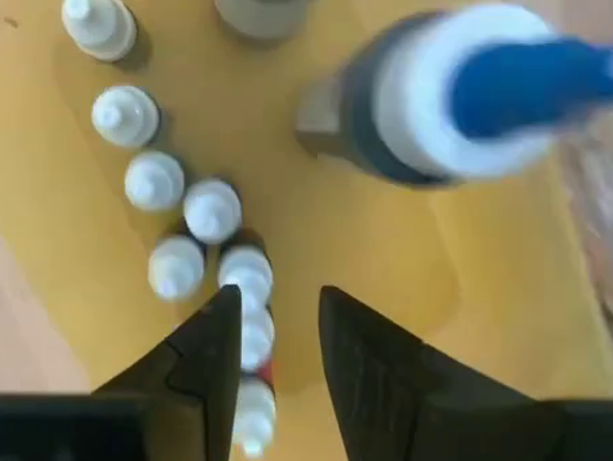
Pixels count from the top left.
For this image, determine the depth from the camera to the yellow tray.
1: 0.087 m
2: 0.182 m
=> 2
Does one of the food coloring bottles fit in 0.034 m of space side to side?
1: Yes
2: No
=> 1
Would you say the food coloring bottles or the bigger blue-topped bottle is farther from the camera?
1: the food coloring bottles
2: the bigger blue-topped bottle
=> 1
